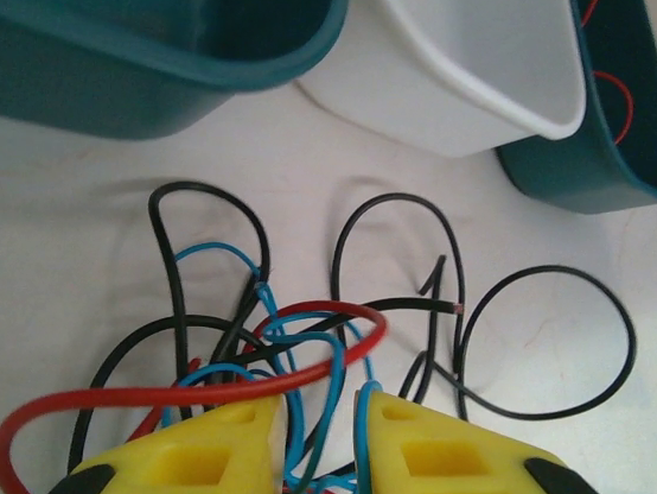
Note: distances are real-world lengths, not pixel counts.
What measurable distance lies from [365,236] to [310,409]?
3.02 inches

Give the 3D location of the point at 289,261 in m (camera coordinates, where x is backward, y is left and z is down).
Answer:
(-0.177, 0.015, 0.006)

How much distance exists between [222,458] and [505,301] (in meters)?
0.232

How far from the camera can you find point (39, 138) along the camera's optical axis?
12.8cm

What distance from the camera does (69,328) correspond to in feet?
0.406

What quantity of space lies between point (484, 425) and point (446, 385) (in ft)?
0.114

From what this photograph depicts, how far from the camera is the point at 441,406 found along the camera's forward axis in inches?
8.53

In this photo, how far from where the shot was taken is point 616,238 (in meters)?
0.410

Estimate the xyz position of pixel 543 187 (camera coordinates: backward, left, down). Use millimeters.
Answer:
(-291, -133, -37)

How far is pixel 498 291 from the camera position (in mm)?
269

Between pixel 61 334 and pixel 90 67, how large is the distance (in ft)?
0.236

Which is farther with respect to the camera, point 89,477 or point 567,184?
point 567,184

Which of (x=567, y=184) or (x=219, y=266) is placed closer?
(x=219, y=266)

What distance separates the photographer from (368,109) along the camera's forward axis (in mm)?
193

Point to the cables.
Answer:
(286, 347)

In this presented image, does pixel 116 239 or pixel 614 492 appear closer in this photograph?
pixel 116 239

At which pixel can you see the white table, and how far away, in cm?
[51, 228], 12.6 cm

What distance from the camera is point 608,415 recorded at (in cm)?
32.7

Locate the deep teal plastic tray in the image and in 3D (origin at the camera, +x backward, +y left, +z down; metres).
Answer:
[572, 182], at (-0.278, -0.144, -0.038)

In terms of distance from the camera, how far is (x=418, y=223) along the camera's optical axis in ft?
0.764
